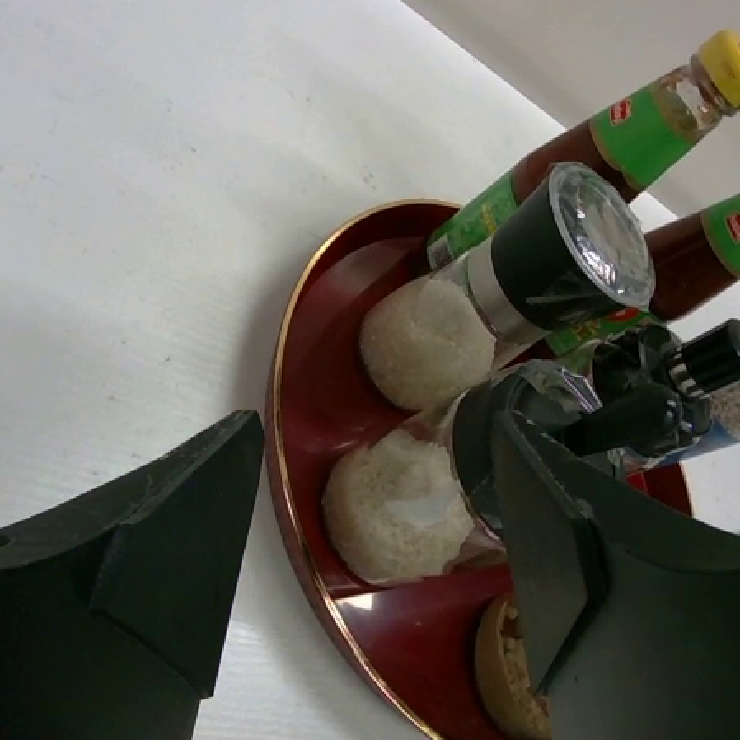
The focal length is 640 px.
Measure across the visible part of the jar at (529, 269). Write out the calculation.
True span ≈ 13.6 cm
Edges: (361, 351), (634, 219)
Span in pixels = √((634 − 361)² + (351 − 219)²) = 303 px
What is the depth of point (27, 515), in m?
0.21
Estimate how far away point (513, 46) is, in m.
0.57
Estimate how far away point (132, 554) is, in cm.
8.0
